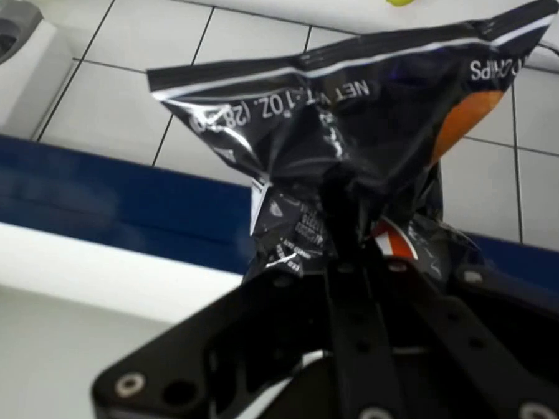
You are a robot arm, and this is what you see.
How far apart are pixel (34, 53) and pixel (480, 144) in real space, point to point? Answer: 79 centimeters
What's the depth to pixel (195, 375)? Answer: 9 centimeters
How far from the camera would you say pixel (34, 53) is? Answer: 71 centimeters
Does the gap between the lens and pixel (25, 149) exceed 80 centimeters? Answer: no
